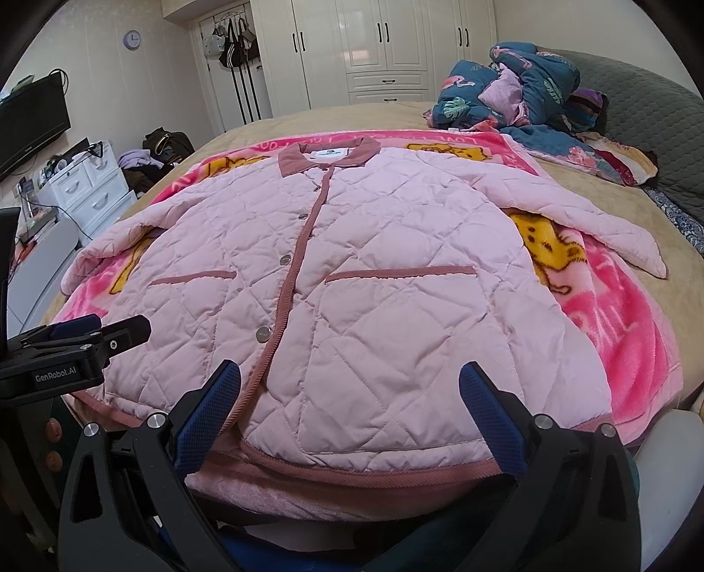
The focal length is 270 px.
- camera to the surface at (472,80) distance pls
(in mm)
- About 771 mm from the camera.
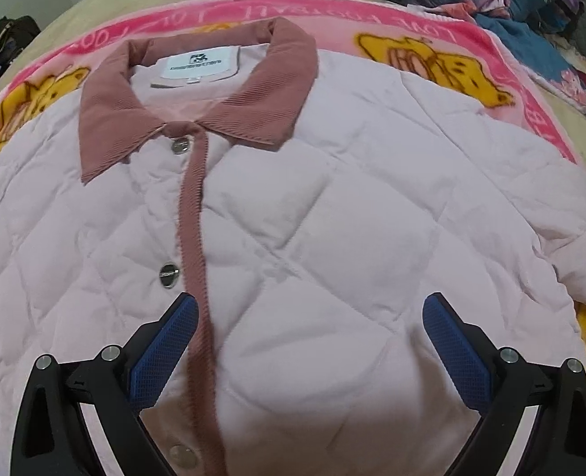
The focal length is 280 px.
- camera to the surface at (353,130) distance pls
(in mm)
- About 182 mm from the camera.
